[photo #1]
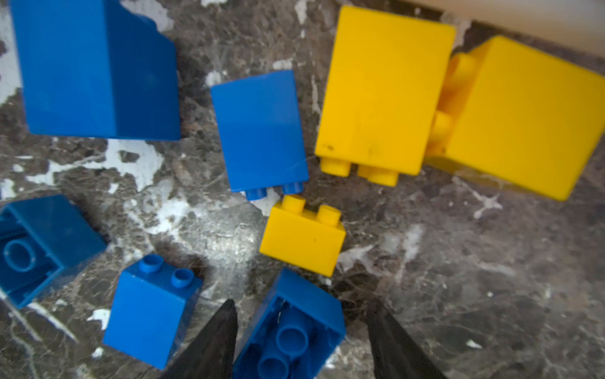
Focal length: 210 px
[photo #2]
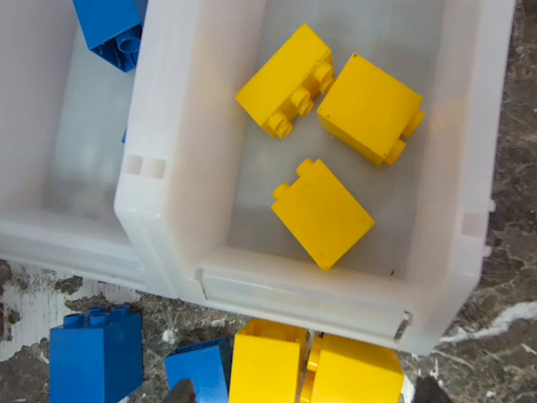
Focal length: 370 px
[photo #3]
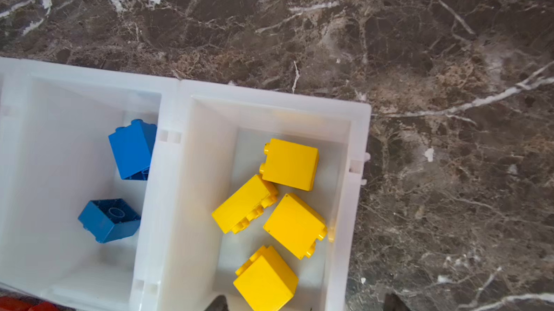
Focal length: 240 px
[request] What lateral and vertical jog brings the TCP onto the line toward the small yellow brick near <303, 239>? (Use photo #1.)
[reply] Centering the claw on the small yellow brick near <303, 239> means moving it 0.2 centimeters right and 3.2 centimeters up.
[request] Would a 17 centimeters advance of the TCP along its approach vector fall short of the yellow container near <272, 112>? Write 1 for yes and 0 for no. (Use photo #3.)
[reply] 0
